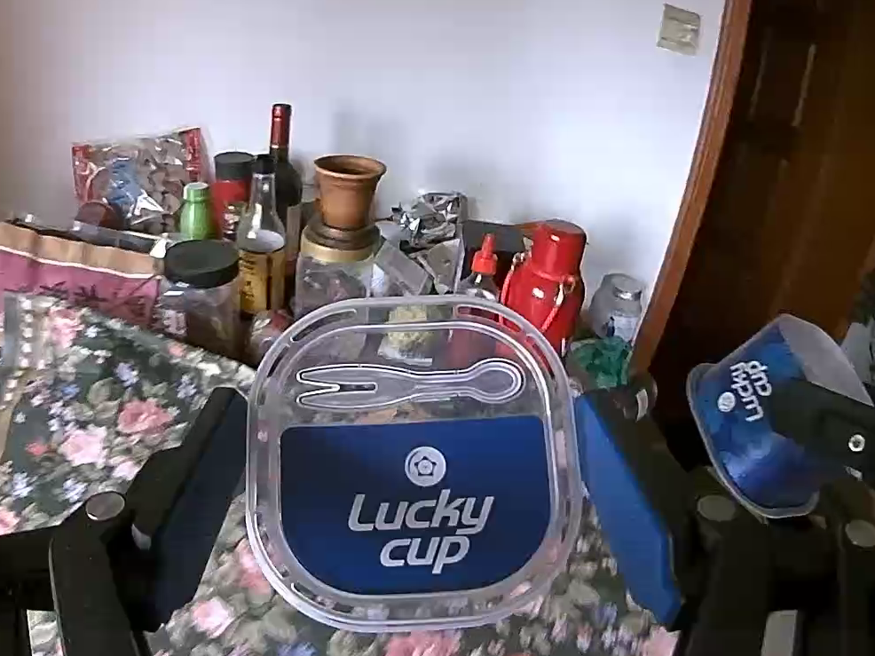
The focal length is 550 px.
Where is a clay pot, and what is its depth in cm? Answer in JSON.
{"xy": [349, 180], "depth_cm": 61.0}
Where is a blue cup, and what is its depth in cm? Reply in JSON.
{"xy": [763, 469], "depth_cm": 14.1}
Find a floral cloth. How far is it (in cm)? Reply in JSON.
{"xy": [98, 392], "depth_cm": 50.8}
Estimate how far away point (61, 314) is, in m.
0.534
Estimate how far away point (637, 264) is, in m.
1.087
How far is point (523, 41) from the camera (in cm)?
85.3
